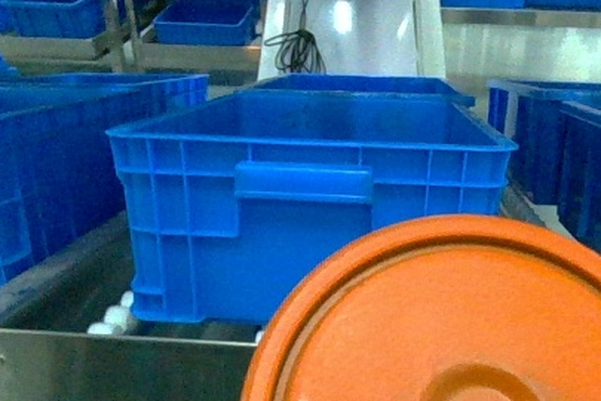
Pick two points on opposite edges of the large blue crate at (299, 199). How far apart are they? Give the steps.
Real size ≈ 30.3 cm
Opposite edges: (131, 224), (504, 170)
Size in the image = √((504 − 131)² + (224 − 170)²) = 377 px
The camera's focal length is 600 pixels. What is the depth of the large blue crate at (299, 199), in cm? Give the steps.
Depth = focal length × real size ÷ size in the image = 600 × 30.3 ÷ 377 = 48.2 cm
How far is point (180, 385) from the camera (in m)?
0.477
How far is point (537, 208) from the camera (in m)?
0.905
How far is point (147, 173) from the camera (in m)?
0.463
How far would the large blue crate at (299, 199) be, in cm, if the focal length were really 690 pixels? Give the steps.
Depth = focal length × real size ÷ size in the image = 690 × 30.3 ÷ 377 = 55.5 cm
